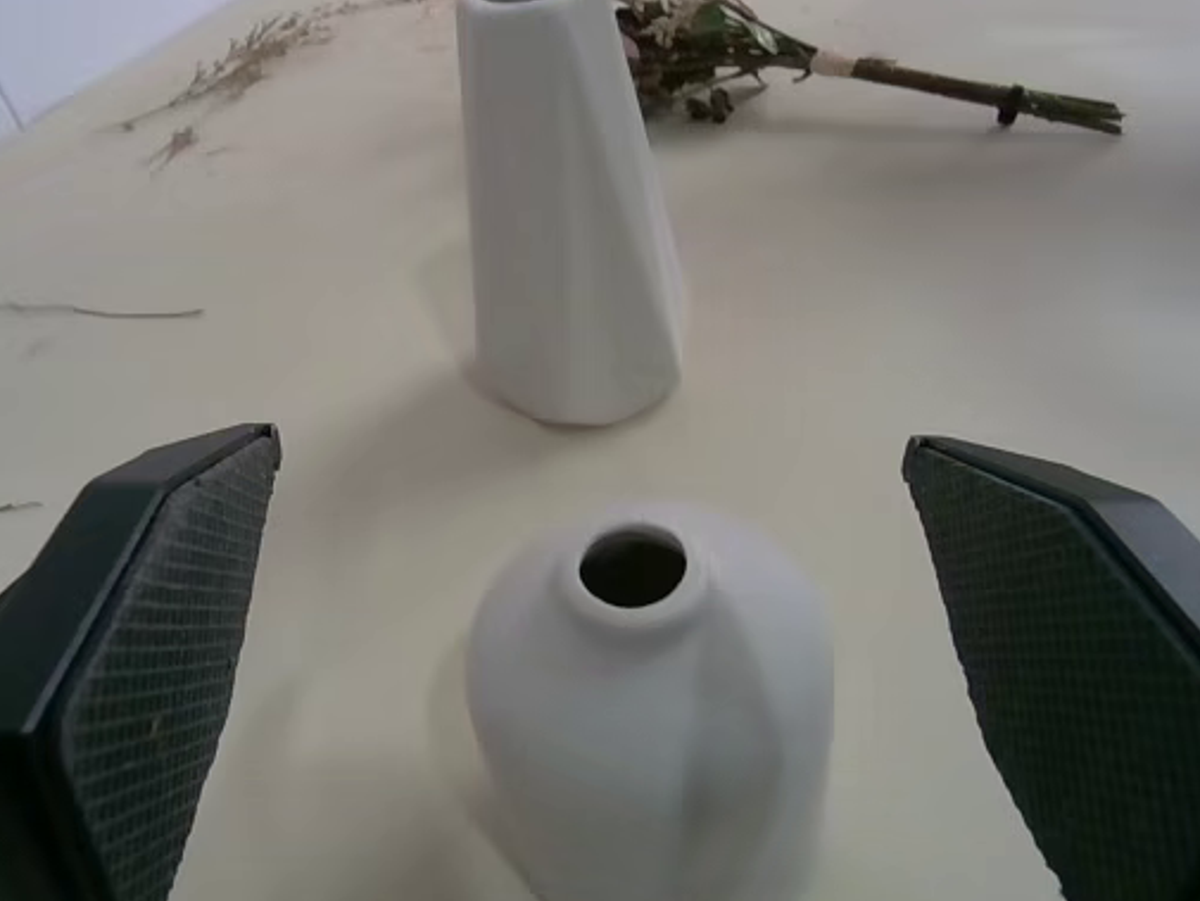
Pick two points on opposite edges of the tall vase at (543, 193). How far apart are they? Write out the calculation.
True size ≈ 5.6 cm
Opposite edges: (470, 198), (657, 187)
Size in pixels = √((657 − 470)² + (198 − 187)²) = 187 px
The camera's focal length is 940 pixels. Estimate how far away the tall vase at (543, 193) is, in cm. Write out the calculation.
Distance = focal length × true size ÷ size in pixels = 940 × 5.6 ÷ 187 = 28.1 cm
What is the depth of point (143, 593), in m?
0.07
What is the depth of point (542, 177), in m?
0.27
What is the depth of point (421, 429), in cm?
32.1
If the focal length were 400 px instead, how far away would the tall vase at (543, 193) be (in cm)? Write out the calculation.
Distance = focal length × true size ÷ size in pixels = 400 × 5.6 ÷ 187 = 12.0 cm
